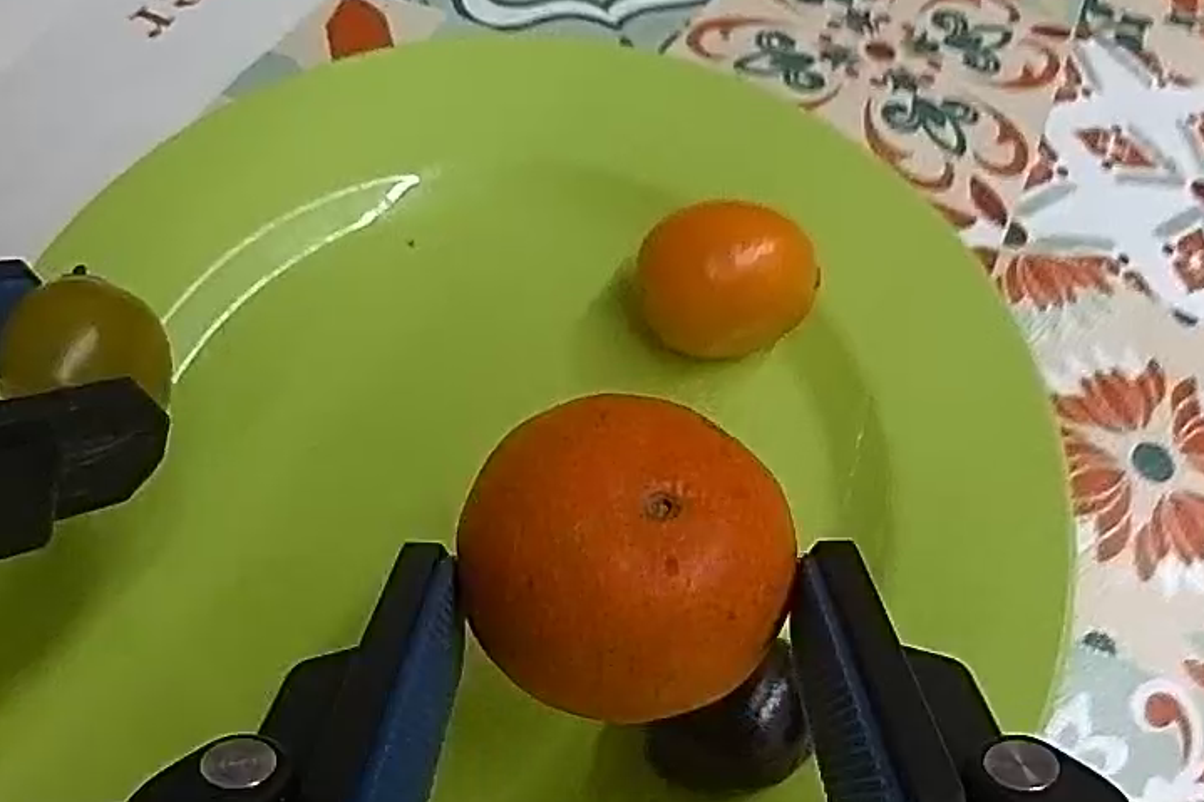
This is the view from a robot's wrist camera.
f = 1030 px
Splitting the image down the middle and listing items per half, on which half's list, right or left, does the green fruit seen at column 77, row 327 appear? left
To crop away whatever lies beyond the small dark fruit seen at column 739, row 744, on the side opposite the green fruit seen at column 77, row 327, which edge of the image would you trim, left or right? right
